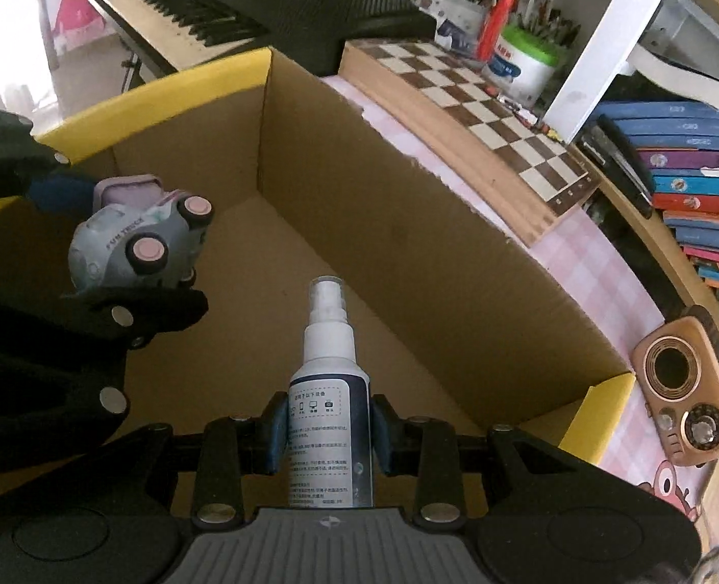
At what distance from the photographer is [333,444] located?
4.44 inches

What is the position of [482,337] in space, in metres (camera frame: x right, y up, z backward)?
(0.059, -0.021, -0.175)

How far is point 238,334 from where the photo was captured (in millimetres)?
214

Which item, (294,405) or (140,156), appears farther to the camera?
(140,156)

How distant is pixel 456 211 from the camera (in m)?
0.152

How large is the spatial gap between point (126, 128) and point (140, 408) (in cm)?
14.8

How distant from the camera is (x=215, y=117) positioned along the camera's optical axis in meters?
0.182

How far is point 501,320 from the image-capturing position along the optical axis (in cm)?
16.0

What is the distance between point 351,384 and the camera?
0.125m

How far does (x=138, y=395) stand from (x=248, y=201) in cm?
15.3

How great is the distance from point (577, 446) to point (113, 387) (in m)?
0.145

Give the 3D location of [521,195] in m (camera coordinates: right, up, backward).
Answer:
(0.138, 0.082, -0.296)

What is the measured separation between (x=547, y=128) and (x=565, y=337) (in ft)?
1.061

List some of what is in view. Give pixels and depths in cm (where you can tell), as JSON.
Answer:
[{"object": "toy truck", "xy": [138, 244], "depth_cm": 10.4}, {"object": "small wooden radio", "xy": [684, 386]}, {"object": "white spray bottle", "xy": [329, 407], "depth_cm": 11.9}]

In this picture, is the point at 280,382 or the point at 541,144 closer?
the point at 280,382

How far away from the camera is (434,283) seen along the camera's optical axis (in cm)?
18.3

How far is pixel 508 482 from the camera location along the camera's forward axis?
0.206ft

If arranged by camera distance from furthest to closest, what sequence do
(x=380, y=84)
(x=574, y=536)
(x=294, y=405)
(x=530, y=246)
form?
(x=380, y=84) → (x=530, y=246) → (x=294, y=405) → (x=574, y=536)
